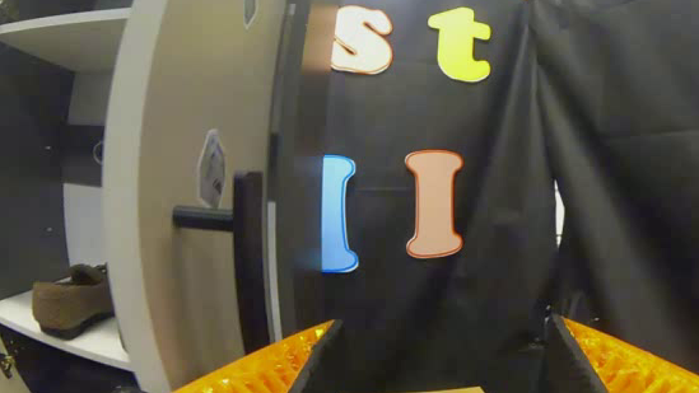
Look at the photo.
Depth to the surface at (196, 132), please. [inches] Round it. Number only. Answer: 8
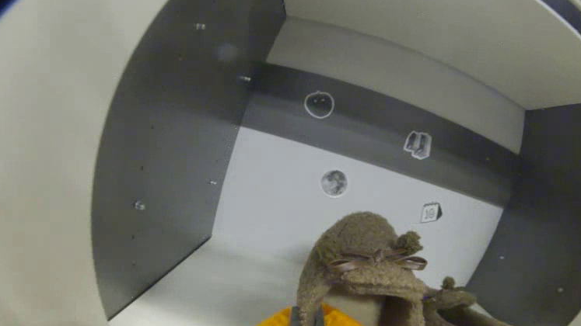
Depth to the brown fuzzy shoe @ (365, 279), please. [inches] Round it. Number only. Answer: 5
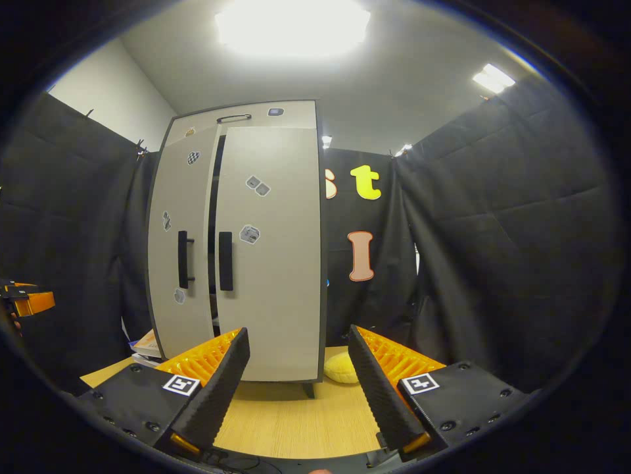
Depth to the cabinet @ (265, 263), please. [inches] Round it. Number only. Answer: 19
